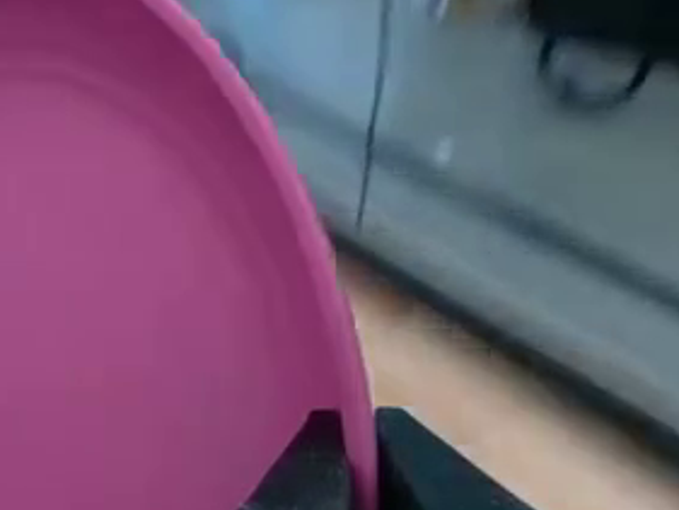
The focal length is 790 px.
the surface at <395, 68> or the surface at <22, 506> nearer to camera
the surface at <22, 506>
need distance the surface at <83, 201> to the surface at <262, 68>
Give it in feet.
roughly 7.8 ft
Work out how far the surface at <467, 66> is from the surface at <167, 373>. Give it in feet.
roughly 7.9 ft
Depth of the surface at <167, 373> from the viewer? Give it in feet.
roughly 0.4 ft
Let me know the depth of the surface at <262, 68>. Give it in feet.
roughly 8.0 ft
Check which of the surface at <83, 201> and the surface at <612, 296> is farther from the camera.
the surface at <612, 296>
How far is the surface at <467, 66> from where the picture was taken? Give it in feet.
roughly 8.0 ft
